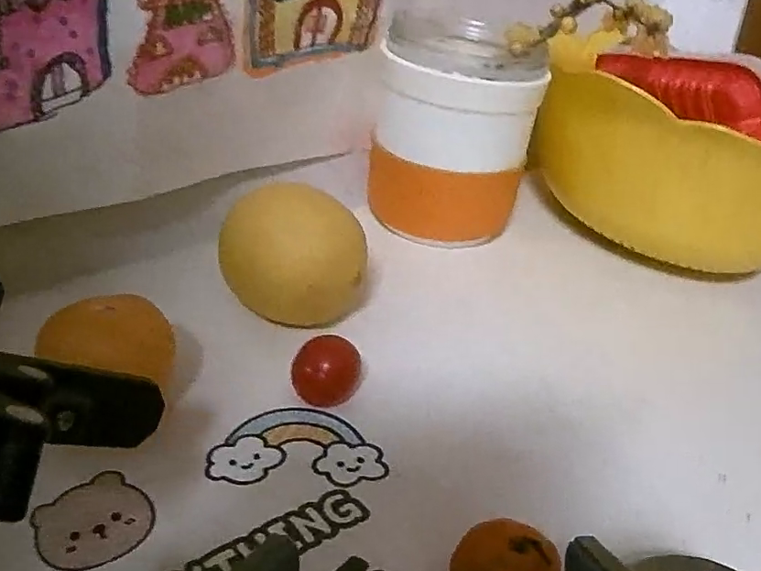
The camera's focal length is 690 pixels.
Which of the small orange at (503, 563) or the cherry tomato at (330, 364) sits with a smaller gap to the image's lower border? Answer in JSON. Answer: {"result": "the small orange"}
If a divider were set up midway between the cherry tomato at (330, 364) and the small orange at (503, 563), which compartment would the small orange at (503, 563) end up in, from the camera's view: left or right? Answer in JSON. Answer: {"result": "right"}
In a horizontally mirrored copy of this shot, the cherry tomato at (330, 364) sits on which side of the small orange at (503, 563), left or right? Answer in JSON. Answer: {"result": "right"}
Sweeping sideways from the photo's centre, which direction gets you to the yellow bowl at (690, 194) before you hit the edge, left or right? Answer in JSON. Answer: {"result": "right"}
